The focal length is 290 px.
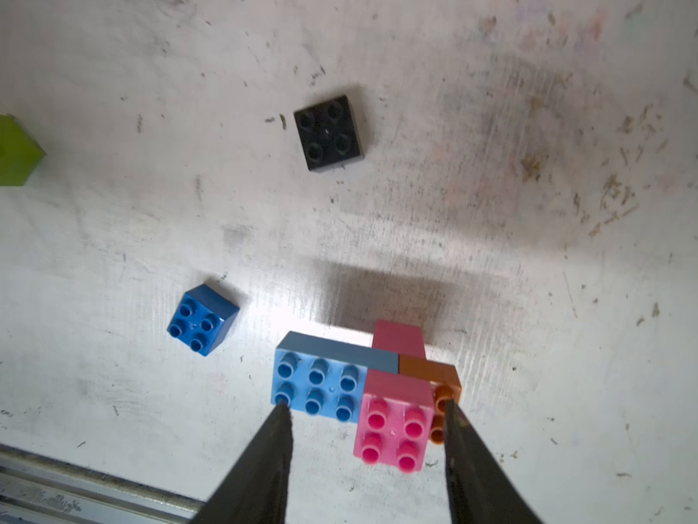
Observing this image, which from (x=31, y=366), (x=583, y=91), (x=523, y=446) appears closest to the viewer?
(x=583, y=91)

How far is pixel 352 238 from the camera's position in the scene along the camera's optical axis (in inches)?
7.71

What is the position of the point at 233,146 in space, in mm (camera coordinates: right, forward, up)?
(-75, 196, 70)

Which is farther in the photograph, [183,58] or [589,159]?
[183,58]

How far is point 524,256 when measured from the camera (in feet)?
0.597

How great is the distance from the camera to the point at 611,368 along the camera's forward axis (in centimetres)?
18.7

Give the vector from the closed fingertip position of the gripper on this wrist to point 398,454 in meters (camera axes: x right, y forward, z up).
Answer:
(0.015, 0.031, -0.028)

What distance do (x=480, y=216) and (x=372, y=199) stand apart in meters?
0.070

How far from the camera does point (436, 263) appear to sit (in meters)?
0.191

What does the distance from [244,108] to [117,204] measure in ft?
0.364

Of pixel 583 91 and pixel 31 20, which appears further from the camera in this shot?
pixel 31 20

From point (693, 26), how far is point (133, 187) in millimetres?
353

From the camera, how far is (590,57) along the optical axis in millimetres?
157

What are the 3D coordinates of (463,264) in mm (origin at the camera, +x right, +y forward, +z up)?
(76, 188, -1)

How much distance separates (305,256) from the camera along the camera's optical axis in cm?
20.3

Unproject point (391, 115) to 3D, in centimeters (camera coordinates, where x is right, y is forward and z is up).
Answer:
(2.7, 17.8, 8.5)

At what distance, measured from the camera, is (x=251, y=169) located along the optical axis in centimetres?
19.7

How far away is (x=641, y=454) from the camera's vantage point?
0.194 metres

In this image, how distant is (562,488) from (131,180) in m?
0.369

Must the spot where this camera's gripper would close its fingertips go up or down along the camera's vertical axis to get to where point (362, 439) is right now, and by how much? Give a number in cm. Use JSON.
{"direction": "down", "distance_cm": 2.5}

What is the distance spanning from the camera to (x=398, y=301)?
0.653 feet

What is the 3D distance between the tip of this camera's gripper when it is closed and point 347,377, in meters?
0.047

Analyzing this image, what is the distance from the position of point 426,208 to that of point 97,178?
0.226 meters

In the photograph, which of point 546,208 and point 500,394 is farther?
point 500,394

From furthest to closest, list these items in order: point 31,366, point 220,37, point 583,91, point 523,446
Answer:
point 31,366
point 523,446
point 220,37
point 583,91

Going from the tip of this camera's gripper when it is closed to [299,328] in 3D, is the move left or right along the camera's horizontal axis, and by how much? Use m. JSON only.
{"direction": "left", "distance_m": 0.042}

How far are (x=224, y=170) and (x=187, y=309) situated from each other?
0.090 m
